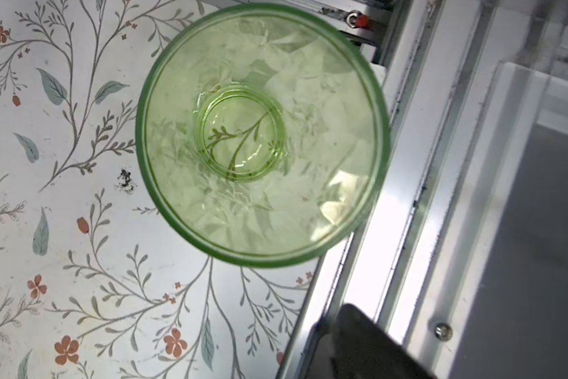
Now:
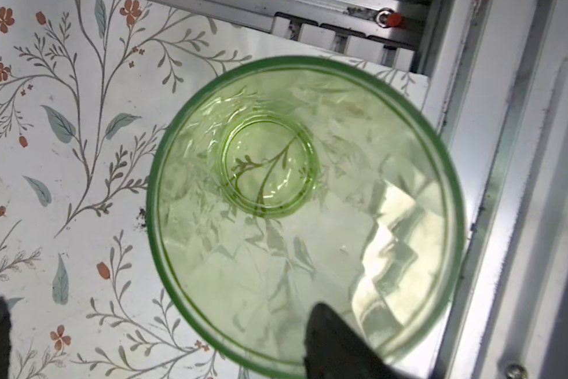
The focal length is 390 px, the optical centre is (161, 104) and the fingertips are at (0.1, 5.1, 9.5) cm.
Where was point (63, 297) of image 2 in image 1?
[42, 248]
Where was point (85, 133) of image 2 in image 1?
[76, 97]
